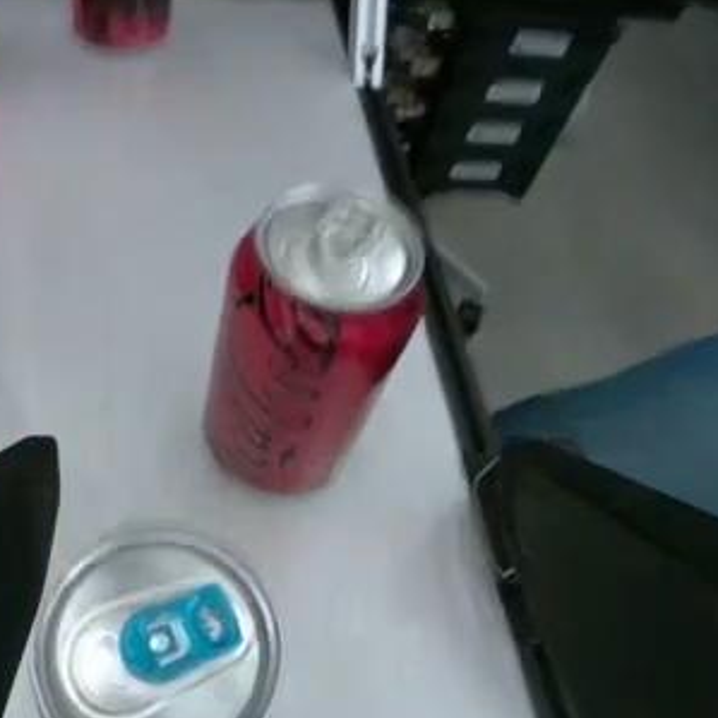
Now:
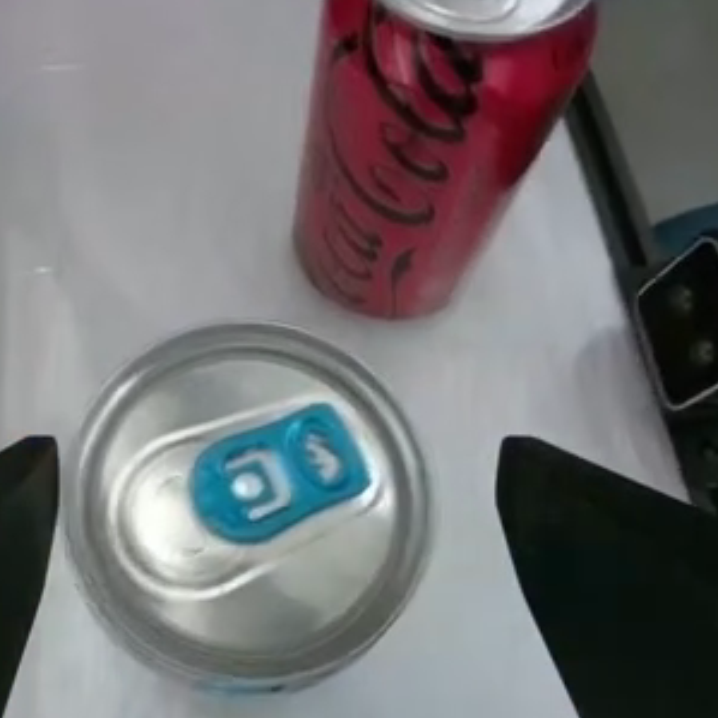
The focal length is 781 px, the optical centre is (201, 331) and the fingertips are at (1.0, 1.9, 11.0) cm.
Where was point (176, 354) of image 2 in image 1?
[112, 544]
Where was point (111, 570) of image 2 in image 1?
[60, 698]
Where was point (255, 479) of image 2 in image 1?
[164, 637]
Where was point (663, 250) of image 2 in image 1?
[497, 441]
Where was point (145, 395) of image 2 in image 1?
[91, 572]
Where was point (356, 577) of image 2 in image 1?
[230, 708]
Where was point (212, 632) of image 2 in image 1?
out of view
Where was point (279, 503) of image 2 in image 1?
[180, 654]
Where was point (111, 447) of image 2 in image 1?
[65, 611]
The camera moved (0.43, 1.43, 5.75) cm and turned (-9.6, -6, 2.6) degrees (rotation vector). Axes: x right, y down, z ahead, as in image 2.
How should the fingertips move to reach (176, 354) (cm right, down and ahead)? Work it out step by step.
Match in image 1: (112, 544)
Lens distortion: small
Corrected for the turn = (112, 544) rotated by (9.6, 6, -2.6) degrees = (202, 409)
Parallax in y = 409 - 354 = 55 px
Pixels from centre = 409 - 331 = 78 px
Depth = (focal length * move down - pixels from centre * move ahead) / parallax = (781 * 1.43 - 78 * 5.75) / 55 = (1116.83 - 448.5) / 55 = 668.33 / 55 = 12.2 cm
Right of the camera = (x - centre x) * depth / focal length = (176 - 201) * 12.2 / 781 = -0.4 cm
Down from the camera = (y - centre y) * depth / focal length = (354 - 331) * 12.2 / 781 = 0.4 cm
Offset = (right, down, depth) - fingertips = (-0.4, 0.4, 12.2) - (1.0, 1.9, 11.0) = (-1.4, -1.5, 1.2) cm
Between the fingers? no
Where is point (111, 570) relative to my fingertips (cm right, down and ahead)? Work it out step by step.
Match in image 1: (60, 698)
Lens distortion: small
Corrected for the turn = (60, 698) rotated by (9.6, 6, -2.6) degrees = (162, 549)
Parallax in x = 162 - 111 = 51 px
Pixels from centre = 162 - 201 = -39 px
Depth = (focal length * move right - pixels from centre * move ahead) / parallax = (781 * 0.43 - (-39) * 5.75) / 51 = (335.83 - (-224.25)) / 51 = 560.08 / 51 = 11.0 cm
Right of the camera = (x - centre x) * depth / focal length = (111 - 201) * 11.0 / 781 = -1.3 cm
Down from the camera = (y - centre y) * depth / focal length = (570 - 331) * 11.0 / 781 = 3.4 cm
Offset = (right, down, depth) - fingertips = (-1.3, 3.4, 11.0) - (1.0, 1.9, 11.0) = (-2.3, 1.5, 0.0) cm
Between the fingers? maybe
